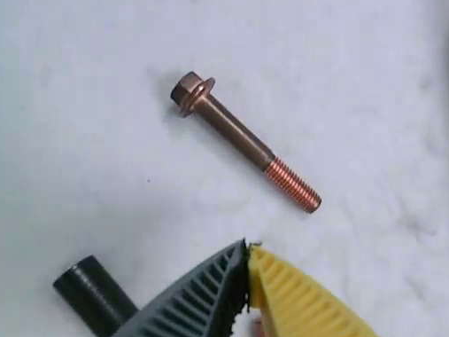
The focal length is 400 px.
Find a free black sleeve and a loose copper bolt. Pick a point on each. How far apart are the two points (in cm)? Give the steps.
Free black sleeve: pixel (93, 297), depth: about 15.3 cm
Loose copper bolt: pixel (243, 140), depth: about 16.4 cm
Offset across the image: about 8.3 cm
Depth offset = 16.4 - 15.3 = 1.1 cm
Distance = sqrt(offset across the image^2 + depth offset^2) = sqrt(8.3^2 + 1.1^2) = 8.4 cm
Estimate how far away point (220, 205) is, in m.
0.172
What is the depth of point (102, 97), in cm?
16.8
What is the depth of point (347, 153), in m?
0.176
